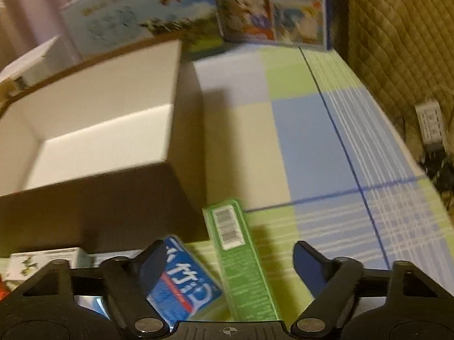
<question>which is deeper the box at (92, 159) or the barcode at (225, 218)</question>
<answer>The box</answer>
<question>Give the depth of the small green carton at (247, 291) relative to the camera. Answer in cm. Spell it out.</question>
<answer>Eighteen centimetres</answer>
